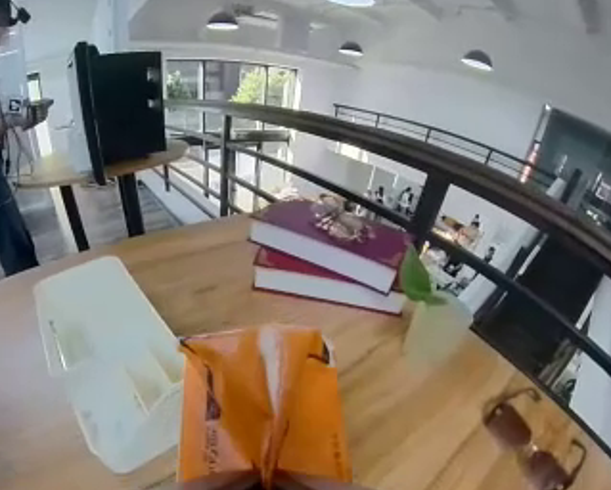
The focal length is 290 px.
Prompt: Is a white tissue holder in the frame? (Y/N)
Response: Y

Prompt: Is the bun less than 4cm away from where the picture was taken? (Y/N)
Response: I can't see the bun here.

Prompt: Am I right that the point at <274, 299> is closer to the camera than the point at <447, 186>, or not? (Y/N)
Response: Y

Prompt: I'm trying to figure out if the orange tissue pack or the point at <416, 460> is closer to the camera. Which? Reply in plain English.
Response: Checking the orange tissue pack against the point at <416, 460>, the one with less depth is the orange tissue pack.

